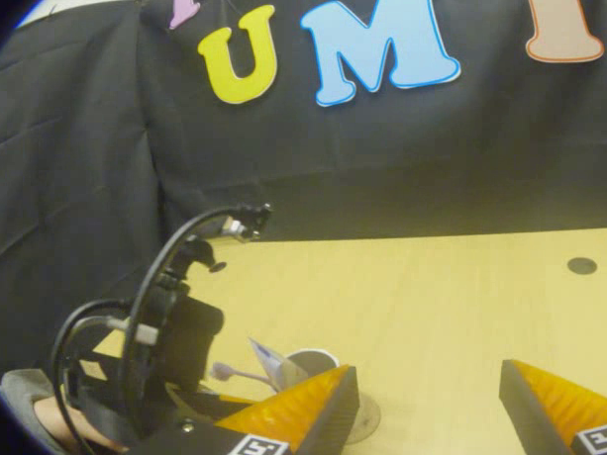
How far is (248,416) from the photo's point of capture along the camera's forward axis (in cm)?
10.2

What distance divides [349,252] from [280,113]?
462 millimetres

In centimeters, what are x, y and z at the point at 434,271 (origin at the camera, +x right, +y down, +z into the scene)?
(24.2, 9.5, 55.3)

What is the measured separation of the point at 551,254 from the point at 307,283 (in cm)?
50.3

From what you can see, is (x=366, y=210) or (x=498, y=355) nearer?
(x=498, y=355)

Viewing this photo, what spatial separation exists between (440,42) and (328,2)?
0.32 meters

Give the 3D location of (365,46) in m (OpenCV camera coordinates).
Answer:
(0.096, -0.445, 0.583)

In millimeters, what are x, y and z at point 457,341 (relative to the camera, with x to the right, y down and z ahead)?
(201, 183, 373)

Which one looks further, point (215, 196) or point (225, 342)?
point (215, 196)

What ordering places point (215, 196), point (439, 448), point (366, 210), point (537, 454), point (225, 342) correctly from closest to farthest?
point (537, 454), point (439, 448), point (225, 342), point (366, 210), point (215, 196)

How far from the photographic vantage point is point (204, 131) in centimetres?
102.6

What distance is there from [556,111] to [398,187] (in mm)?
395

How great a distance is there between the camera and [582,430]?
0.162ft

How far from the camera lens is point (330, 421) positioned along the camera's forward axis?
9.8 centimetres

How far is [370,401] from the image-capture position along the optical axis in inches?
13.34

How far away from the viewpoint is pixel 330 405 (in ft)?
0.36

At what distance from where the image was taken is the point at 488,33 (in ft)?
1.33

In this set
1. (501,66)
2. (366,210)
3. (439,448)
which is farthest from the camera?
(366,210)

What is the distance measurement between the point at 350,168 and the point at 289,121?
233 millimetres

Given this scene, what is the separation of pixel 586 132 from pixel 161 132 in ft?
4.48

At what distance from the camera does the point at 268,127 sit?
86.7 cm

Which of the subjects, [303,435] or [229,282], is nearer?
[303,435]

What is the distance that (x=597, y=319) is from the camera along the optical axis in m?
0.27
